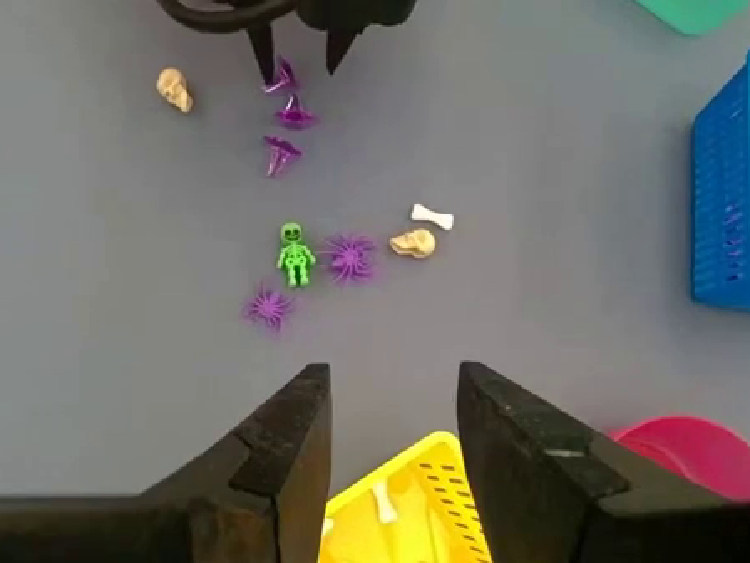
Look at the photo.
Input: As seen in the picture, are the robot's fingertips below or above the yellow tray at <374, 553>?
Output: Above
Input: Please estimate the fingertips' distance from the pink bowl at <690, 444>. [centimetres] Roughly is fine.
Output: About 27 centimetres
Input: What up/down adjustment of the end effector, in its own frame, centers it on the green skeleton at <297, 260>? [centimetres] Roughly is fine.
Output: Down: 3 centimetres
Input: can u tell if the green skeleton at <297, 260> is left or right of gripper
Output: Left
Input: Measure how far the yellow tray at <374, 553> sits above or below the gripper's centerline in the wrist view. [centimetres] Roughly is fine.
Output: Down: 17 centimetres
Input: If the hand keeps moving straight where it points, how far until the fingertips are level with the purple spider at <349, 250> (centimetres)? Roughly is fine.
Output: About 20 centimetres
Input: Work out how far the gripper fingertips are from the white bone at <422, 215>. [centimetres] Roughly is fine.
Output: About 22 centimetres
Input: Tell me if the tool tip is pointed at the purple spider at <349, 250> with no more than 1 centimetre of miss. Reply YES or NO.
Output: NO
